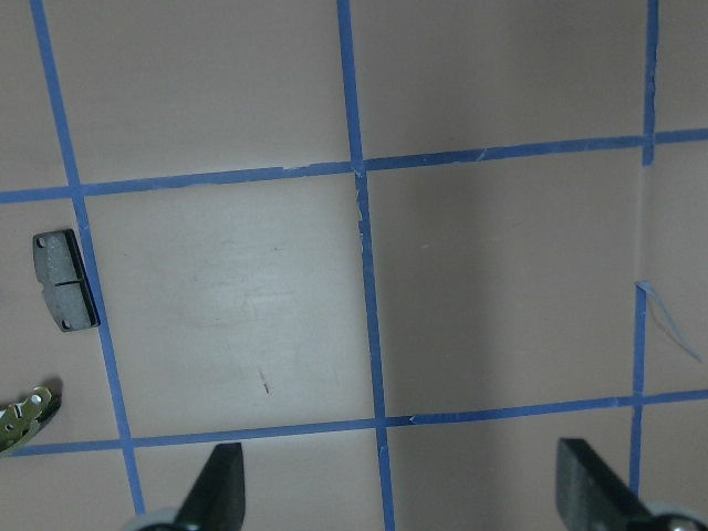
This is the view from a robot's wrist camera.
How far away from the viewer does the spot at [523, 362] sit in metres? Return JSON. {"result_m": 0.471}
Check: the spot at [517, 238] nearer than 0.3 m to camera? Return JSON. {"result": false}
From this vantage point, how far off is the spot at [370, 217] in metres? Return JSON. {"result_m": 0.439}
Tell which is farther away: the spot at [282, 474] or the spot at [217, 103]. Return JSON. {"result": "spot at [282, 474]"}
